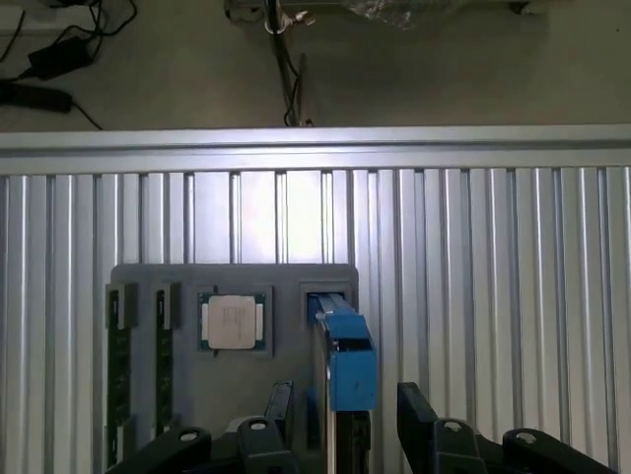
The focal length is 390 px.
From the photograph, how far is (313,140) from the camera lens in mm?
336

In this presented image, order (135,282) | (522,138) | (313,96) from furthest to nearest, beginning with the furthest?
(313,96) → (522,138) → (135,282)

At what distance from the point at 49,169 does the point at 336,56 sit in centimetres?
105.2

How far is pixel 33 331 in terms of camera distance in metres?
0.330

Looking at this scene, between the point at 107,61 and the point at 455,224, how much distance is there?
1.265 metres

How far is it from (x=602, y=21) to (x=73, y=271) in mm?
1603

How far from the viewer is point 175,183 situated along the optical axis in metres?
0.336

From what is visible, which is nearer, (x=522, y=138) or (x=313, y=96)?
(x=522, y=138)

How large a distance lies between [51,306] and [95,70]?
44.53 inches

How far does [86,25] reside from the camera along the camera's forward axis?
3.851 ft

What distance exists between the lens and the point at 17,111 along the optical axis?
46.48 inches

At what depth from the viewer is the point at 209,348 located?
309 millimetres

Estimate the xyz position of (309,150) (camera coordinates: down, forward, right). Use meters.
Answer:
(-0.079, 0.338, -0.005)

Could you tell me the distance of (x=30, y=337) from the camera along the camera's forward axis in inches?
12.99

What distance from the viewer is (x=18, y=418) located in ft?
1.071

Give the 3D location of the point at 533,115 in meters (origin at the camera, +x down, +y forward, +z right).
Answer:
(-0.395, 1.200, 0.684)
